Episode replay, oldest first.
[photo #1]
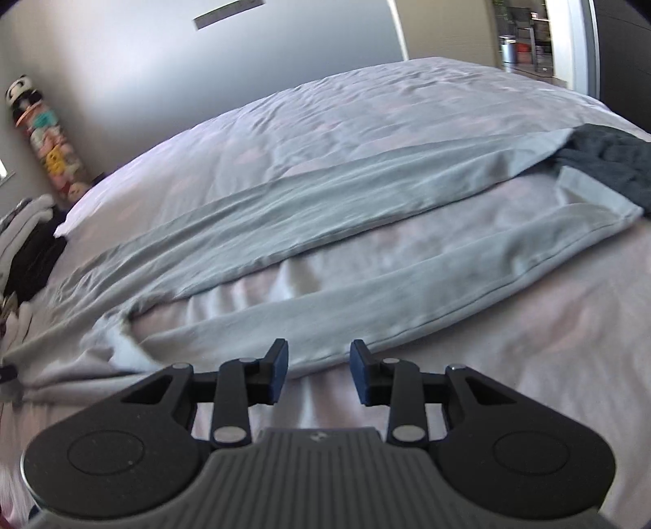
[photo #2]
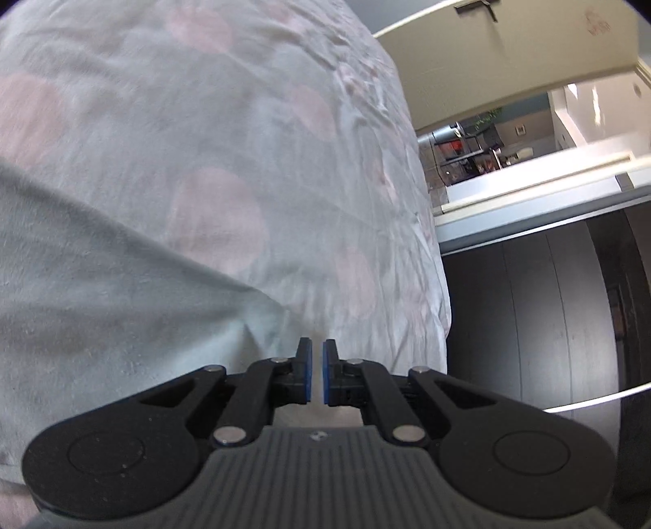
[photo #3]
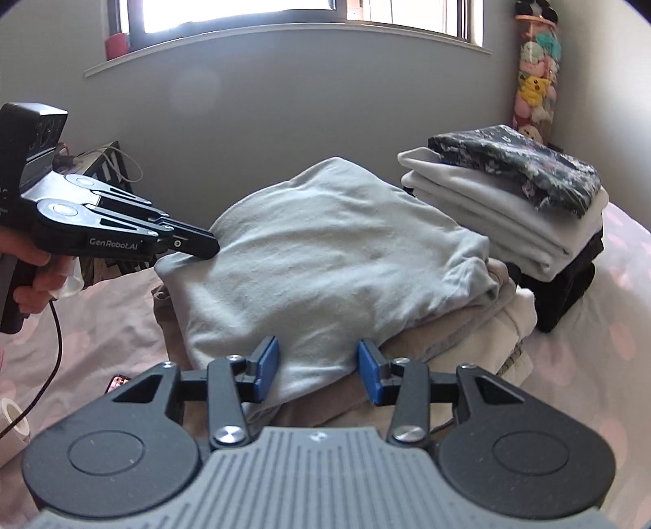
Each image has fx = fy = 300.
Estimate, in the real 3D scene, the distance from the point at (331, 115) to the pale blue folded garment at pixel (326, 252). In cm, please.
118 centimeters
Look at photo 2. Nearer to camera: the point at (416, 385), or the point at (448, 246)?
the point at (416, 385)
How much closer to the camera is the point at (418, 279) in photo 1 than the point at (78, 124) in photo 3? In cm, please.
54 centimeters
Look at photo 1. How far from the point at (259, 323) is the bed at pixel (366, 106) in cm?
54 centimeters
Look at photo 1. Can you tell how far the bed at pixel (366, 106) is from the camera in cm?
58 centimeters
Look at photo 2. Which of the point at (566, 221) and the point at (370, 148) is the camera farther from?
the point at (566, 221)
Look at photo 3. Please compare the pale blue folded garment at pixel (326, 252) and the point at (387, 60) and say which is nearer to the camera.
the pale blue folded garment at pixel (326, 252)
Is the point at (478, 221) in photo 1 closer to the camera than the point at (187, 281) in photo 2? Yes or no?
no
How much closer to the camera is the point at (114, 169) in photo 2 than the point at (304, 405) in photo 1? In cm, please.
6 centimeters
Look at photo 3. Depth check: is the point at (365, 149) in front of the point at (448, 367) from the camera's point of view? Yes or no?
no
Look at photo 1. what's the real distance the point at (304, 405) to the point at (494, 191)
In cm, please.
29 centimeters
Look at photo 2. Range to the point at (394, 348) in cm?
33 centimeters
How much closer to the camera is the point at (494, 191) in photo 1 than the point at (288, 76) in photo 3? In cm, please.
71 centimeters
